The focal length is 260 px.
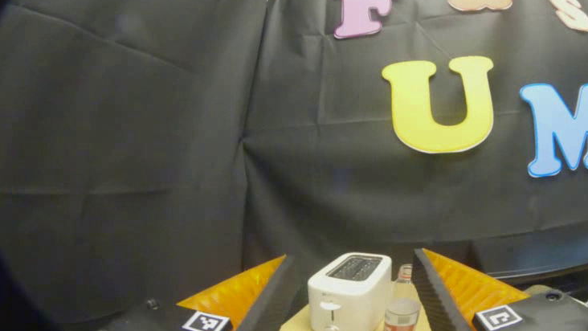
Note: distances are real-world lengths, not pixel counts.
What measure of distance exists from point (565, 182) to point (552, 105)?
27.8cm

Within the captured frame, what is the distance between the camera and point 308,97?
0.904m

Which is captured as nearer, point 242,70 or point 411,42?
point 411,42

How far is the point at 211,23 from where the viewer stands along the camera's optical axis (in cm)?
82.6

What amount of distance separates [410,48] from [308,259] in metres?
0.932

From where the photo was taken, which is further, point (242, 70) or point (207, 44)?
point (242, 70)

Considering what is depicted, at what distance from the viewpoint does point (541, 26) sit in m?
0.461

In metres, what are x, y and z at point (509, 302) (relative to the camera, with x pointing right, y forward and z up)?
(0.080, 0.062, -0.068)

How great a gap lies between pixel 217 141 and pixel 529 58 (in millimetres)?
1126

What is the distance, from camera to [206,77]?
0.827m

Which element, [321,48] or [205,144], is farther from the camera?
[321,48]

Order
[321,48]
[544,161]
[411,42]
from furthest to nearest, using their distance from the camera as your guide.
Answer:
[321,48], [411,42], [544,161]

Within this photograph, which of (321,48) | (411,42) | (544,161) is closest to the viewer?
(544,161)

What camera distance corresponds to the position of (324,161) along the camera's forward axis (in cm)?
83.6

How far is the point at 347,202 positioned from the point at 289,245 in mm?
298

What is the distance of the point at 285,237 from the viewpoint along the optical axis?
0.912 metres

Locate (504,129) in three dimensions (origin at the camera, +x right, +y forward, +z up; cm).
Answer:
(60.2, 55.6, 10.5)

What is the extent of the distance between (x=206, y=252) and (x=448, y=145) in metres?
0.841

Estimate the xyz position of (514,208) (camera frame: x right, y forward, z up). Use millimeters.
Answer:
(604, 520, -162)

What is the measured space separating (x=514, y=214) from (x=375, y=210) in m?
0.428

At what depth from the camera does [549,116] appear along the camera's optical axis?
46.6cm

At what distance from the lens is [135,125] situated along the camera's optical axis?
0.621m

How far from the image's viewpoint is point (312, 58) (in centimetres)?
94.0
